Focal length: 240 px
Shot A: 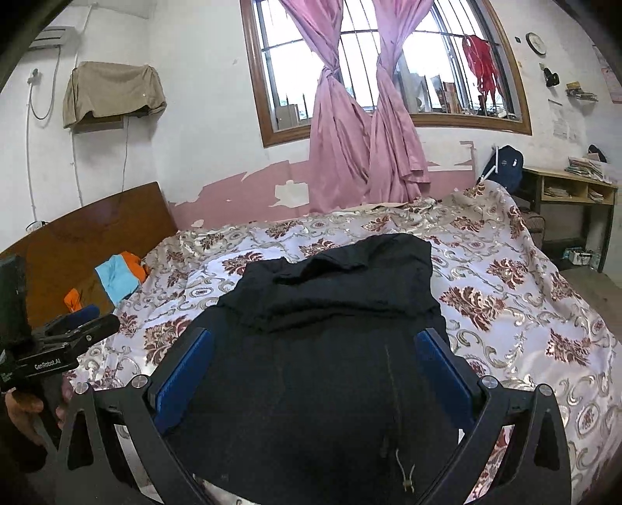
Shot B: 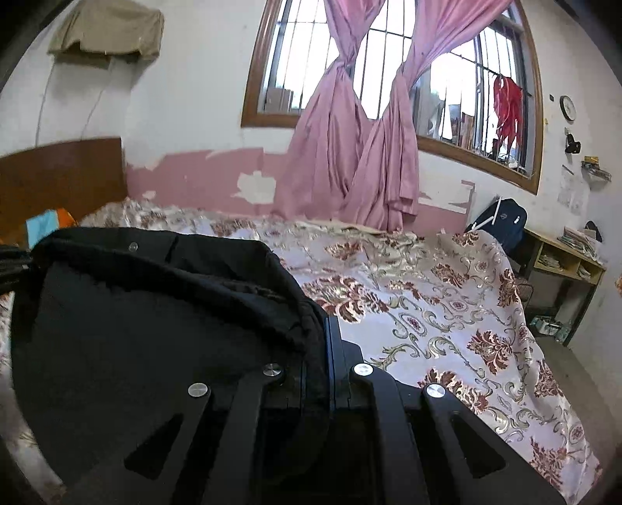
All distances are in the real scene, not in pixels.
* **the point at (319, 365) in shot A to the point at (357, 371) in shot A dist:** 53 millimeters
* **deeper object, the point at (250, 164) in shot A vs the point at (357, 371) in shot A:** the point at (250, 164) in shot A
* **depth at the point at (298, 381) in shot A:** 280 millimeters
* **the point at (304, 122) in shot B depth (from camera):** 1029 millimeters
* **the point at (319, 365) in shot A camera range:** 301 millimeters
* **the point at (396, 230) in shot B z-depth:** 1098 millimeters
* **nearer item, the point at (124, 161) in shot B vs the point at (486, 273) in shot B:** the point at (486, 273) in shot B
